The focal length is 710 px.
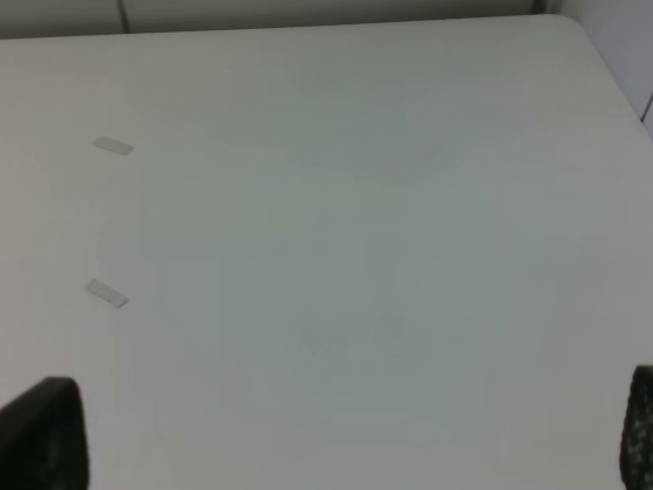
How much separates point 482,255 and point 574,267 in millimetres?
63

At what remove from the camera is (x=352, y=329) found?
1.500 feet

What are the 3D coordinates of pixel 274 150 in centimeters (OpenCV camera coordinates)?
(-4.2, -7.6, 57.4)

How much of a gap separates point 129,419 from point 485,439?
0.205m

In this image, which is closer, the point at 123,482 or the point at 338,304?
the point at 123,482

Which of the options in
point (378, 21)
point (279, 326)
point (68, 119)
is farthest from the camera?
point (378, 21)

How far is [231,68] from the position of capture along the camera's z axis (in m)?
0.650

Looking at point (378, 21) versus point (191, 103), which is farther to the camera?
point (378, 21)

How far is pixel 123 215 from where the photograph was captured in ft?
1.711

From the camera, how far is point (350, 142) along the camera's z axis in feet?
1.915

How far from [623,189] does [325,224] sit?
235 mm

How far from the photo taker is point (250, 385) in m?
0.428

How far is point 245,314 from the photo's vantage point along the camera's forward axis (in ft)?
1.520

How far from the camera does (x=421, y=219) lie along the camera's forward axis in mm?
525

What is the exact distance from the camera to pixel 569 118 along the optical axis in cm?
61.0

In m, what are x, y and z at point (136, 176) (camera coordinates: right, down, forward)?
(-0.146, -0.053, 0.550)

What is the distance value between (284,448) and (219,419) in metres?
0.042

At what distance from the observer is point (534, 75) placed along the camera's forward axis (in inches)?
25.71

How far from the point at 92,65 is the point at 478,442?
472mm

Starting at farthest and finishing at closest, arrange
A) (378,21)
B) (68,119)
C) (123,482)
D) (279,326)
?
(378,21) > (68,119) > (279,326) > (123,482)

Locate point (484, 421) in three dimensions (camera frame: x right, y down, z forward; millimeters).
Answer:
(92, 103, 415)

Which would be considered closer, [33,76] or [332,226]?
[332,226]

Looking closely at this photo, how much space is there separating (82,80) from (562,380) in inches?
18.45
